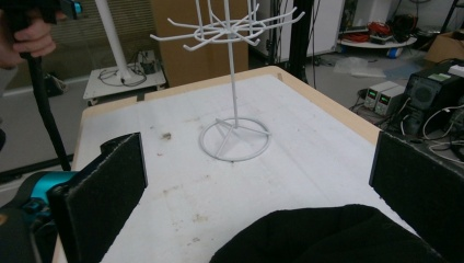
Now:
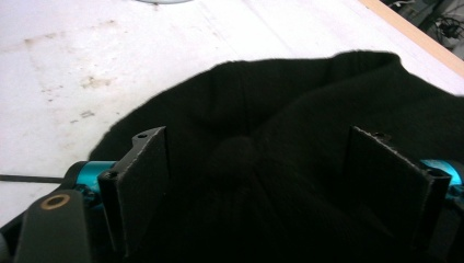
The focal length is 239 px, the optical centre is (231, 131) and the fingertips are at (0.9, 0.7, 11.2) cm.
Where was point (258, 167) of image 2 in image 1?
out of view
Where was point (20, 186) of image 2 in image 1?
out of view
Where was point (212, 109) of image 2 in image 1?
[268, 241]
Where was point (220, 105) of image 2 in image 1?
[273, 239]
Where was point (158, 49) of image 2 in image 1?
[234, 195]
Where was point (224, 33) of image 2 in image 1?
[275, 180]
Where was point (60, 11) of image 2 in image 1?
[180, 170]
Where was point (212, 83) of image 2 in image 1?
[268, 226]
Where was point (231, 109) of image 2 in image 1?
[279, 242]
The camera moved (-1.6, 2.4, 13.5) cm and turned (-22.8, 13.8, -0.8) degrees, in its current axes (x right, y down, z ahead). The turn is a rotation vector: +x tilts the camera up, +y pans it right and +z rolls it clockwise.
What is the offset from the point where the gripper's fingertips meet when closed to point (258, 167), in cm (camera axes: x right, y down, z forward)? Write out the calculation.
Match in image 1: out of view, so can't triangulate
Depth ≈ 10.1 cm
Right of the camera = (x − centre x) × depth ÷ focal length = (258 − 231) × 10.1 ÷ 239 = 1.1 cm
Down from the camera = (y − centre y) × depth ÷ focal length = (167 − 131) × 10.1 ÷ 239 = 1.5 cm
From the fingertips = (right, down, depth) − fingertips = (1.1, 1.5, 10.1) − (0.9, 0.7, 11.2) = (0.2, 0.8, -1.1) cm
Would the fingertips close on that exact spot? yes
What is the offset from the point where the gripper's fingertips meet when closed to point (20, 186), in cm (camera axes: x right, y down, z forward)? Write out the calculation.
Match in image 1: out of view, so can't triangulate
Depth ≈ 13.9 cm
Right of the camera ≈ -12.4 cm
Down from the camera ≈ 3.3 cm
From the fingertips = (right, down, depth) − fingertips = (-12.4, 3.3, 13.9) − (0.9, 0.7, 11.2) = (-13.3, 2.6, 2.7) cm
Would the fingertips close on that exact spot? no
